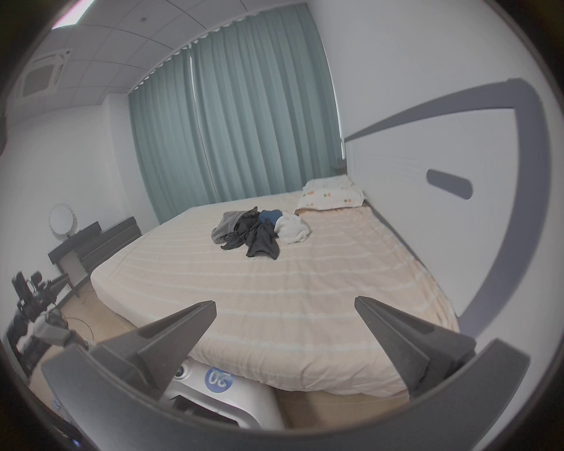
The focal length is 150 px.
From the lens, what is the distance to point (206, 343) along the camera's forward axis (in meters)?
0.304

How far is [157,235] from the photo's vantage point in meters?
1.102

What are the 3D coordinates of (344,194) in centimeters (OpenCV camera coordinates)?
(38.2, -19.1, 87.8)

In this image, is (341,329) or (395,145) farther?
(395,145)

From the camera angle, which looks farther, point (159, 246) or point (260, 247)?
point (159, 246)

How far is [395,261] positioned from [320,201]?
0.571 meters

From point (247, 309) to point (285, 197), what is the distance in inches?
44.72

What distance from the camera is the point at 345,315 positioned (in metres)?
0.307

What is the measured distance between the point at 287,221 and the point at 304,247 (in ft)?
0.447

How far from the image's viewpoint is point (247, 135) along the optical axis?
1.640 meters

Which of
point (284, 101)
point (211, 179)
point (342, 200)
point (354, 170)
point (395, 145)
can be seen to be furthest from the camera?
point (211, 179)

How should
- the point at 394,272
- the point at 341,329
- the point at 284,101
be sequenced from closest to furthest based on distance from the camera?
the point at 341,329 → the point at 394,272 → the point at 284,101

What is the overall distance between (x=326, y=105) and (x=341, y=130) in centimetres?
35.4

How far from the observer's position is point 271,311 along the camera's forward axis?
35.8cm

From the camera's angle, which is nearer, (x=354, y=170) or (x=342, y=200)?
(x=342, y=200)

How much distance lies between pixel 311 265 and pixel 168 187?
8.933 ft

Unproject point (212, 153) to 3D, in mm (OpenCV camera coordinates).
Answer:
(-913, -964, 1801)

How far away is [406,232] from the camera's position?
0.429 m

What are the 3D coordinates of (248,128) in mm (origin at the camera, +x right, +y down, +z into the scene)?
(-393, -1158, 1597)

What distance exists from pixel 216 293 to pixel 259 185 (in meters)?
1.614

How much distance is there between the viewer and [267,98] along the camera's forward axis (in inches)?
55.71

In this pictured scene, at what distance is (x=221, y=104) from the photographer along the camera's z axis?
1497 mm

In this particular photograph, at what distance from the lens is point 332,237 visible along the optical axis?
0.622m
